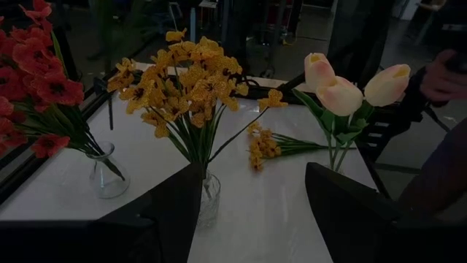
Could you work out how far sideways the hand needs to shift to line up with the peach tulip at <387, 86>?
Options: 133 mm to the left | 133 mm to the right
133 mm to the right
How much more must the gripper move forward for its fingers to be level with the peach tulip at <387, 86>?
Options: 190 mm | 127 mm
127 mm
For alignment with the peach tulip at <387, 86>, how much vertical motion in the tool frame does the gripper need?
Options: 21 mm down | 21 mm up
21 mm up
